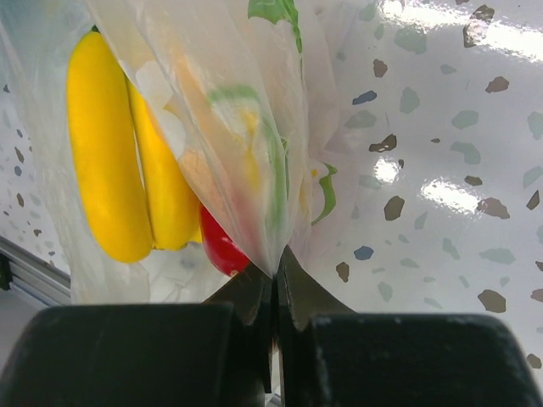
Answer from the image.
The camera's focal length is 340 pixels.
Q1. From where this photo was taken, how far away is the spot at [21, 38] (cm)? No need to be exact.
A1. 31 cm

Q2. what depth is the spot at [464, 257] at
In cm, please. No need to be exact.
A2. 24 cm

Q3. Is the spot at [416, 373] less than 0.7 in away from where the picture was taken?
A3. No

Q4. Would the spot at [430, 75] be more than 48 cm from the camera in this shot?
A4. No

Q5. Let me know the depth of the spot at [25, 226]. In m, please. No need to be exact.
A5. 0.46 m

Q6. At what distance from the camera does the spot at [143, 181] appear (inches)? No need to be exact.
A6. 8 in

